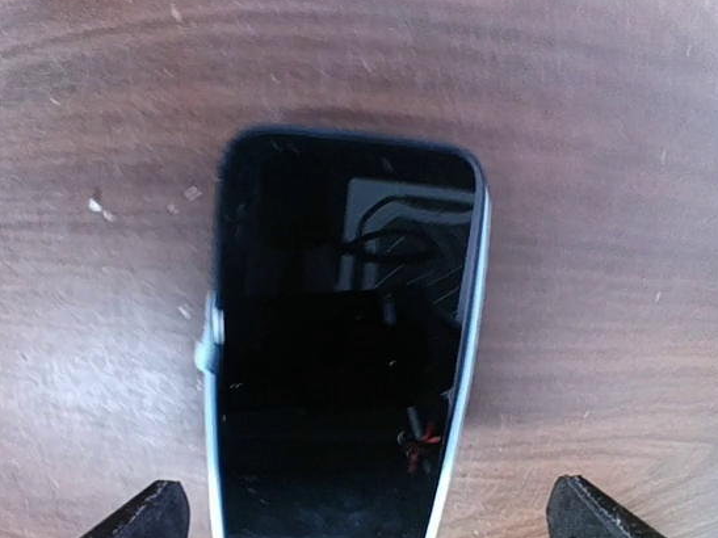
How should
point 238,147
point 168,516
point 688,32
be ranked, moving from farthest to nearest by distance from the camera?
point 688,32
point 238,147
point 168,516

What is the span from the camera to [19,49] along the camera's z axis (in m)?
0.110

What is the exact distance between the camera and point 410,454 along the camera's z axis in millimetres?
136

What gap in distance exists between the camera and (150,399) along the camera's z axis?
0.129 m

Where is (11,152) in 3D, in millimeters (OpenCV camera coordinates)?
(-117, -39, 114)

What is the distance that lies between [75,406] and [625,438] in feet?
0.699

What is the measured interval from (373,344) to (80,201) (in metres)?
0.102

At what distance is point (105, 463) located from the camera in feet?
0.423

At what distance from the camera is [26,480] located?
125mm

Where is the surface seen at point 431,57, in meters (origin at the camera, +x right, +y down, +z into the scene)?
(0.023, -0.067, 0.130)

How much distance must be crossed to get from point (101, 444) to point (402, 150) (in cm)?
13.9

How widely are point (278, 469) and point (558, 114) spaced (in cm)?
15.0

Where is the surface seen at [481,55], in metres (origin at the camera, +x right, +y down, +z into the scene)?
(0.040, -0.070, 0.132)

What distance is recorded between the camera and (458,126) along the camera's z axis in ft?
0.437

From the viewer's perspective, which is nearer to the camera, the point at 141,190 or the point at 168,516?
the point at 168,516

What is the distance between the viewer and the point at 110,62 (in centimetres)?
11.7

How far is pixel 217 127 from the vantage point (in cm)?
12.4

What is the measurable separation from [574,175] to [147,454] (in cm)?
17.5

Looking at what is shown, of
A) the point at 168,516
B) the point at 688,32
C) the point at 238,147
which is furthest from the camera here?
the point at 688,32

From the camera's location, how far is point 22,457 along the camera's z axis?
0.408 feet

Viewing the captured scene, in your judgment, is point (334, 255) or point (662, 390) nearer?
point (334, 255)

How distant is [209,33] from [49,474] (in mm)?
165
